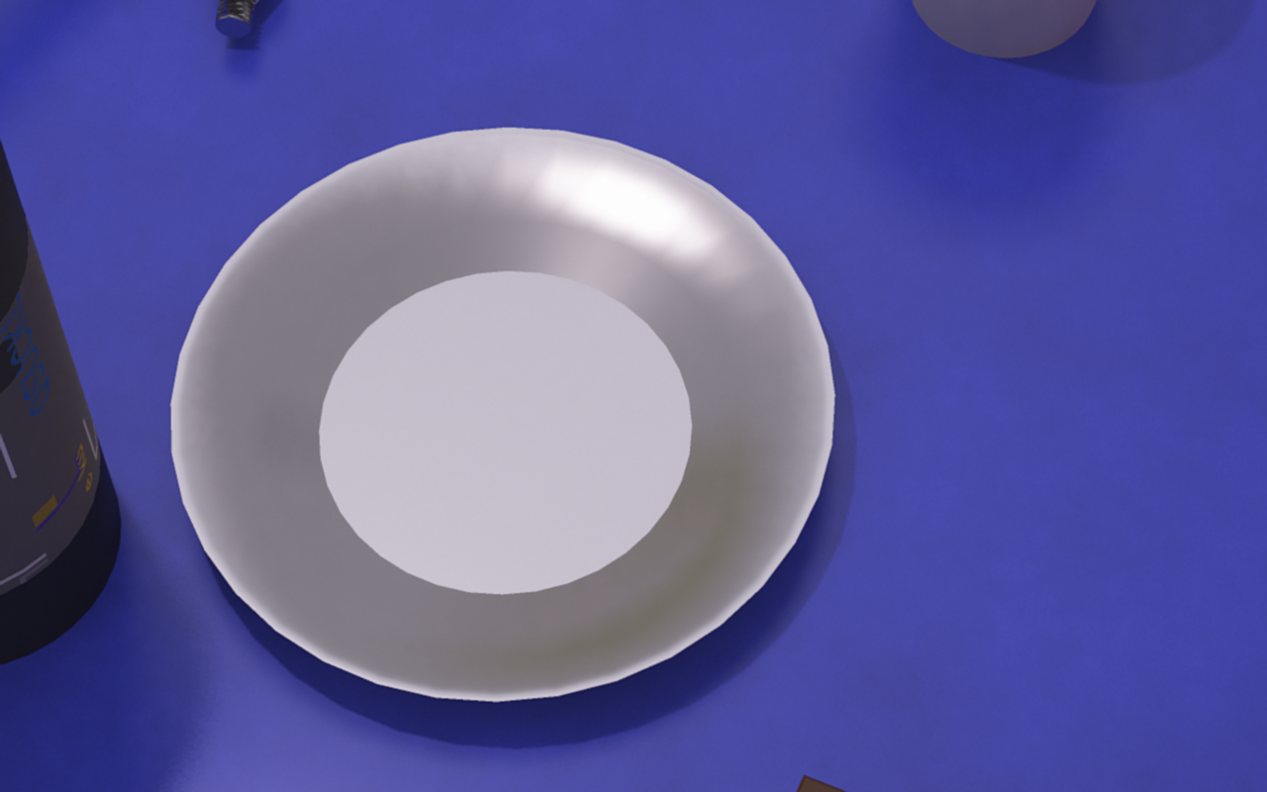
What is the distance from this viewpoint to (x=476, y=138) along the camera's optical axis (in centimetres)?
101.3

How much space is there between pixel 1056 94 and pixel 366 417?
0.822 feet

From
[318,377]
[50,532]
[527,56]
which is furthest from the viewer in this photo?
[527,56]

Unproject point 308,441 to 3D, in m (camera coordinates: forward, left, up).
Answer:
(0.976, 0.099, -0.014)

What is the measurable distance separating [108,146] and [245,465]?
5.46 inches

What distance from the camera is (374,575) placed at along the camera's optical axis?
3.118 ft

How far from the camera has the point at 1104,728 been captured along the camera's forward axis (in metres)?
0.928

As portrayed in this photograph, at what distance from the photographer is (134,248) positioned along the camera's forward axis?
3.344 ft

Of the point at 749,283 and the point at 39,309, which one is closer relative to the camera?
the point at 39,309

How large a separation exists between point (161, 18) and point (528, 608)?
257 millimetres

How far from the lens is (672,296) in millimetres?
996

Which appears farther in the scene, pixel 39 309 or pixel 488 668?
pixel 488 668

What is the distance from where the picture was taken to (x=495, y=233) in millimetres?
1009

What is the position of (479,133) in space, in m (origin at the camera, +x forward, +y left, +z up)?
(1.014, 0.049, 0.083)

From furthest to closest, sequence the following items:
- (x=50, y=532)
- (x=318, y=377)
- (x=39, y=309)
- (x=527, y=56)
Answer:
1. (x=527, y=56)
2. (x=318, y=377)
3. (x=50, y=532)
4. (x=39, y=309)

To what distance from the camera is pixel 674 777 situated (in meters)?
0.923

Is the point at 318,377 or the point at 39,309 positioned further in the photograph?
the point at 318,377

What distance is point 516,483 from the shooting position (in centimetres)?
96.9

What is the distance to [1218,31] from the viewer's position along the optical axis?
3.461 feet

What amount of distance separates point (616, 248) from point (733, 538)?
11.1 cm

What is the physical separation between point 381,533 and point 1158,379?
243 mm

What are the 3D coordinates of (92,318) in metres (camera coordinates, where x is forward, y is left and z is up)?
(1.006, 0.170, 0.024)

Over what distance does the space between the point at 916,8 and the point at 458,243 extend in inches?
6.94
